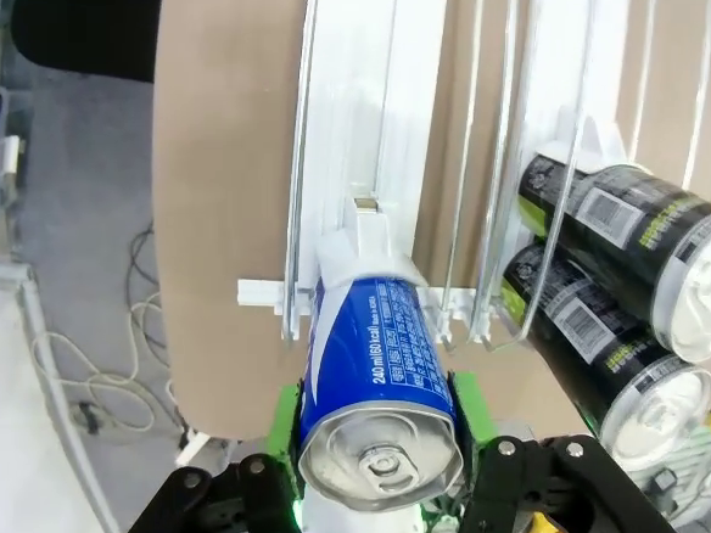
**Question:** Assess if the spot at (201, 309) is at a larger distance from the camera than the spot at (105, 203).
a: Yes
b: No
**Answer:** b: No

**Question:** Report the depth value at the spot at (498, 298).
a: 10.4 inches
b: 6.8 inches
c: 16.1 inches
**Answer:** a: 10.4 inches

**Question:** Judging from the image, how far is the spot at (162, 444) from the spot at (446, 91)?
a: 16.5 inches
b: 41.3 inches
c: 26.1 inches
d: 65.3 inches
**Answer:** d: 65.3 inches

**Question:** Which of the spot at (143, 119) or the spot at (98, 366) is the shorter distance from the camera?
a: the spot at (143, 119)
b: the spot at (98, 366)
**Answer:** a: the spot at (143, 119)

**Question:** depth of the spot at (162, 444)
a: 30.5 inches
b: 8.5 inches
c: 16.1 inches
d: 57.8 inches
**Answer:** d: 57.8 inches

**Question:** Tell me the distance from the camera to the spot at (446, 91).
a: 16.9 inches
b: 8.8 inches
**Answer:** b: 8.8 inches

